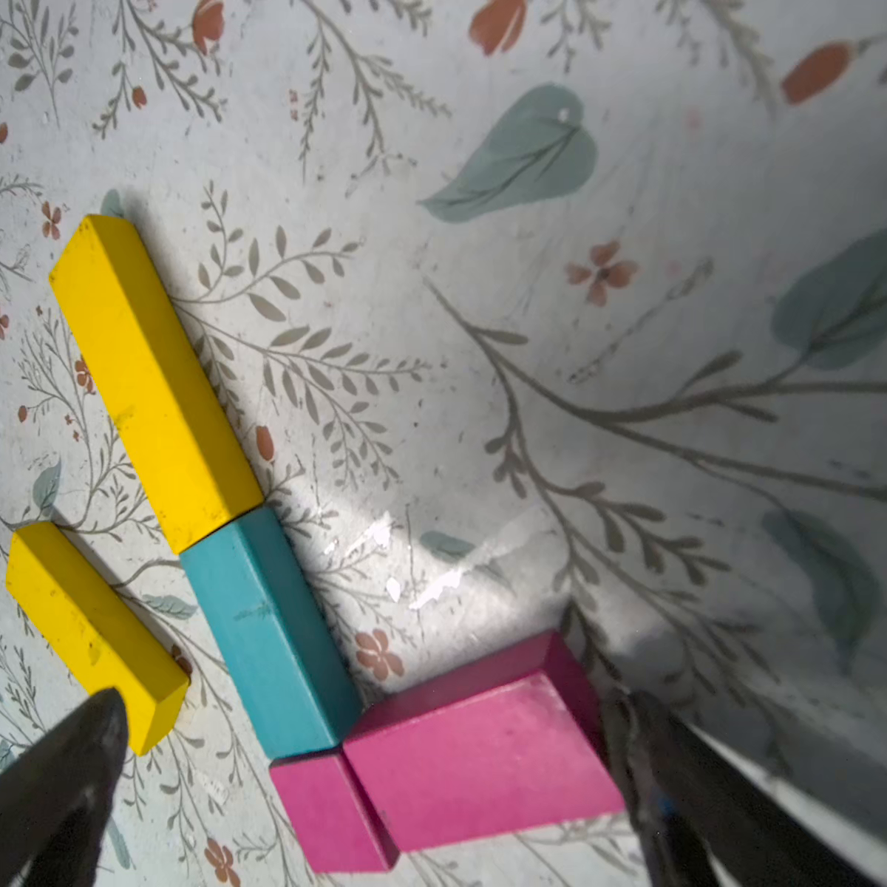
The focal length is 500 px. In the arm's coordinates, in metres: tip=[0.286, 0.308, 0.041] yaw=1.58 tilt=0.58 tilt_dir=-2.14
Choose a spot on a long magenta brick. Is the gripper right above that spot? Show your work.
Long magenta brick: at (477, 760)
Spot straight below the gripper: (446, 637)
Gap right in the picture ≈ 0.014 m
Gap up in the picture ≈ -0.015 m
Picture right, in the arm's axes = (cos(yaw), sin(yaw)) = (cos(1.58), sin(1.58)) = (-0.009, 1.000)
Picture up, in the arm's axes = (-sin(yaw), cos(yaw)) = (-1.000, -0.009)
Move = gap right × picture right + gap up × picture up = 0.014 × (-0.009, 1.000) + (-0.015) × (-1.000, -0.009) = (0.015, 0.014) m
Goal = tip + move = (0.286, 0.308) + (0.015, 0.014) = (0.301, 0.322) m
Distance to move = √(0.015² + 0.014²) = 0.021 m
Lined up (within 0.02 m)? 0.021 ≥ 0.02, so no
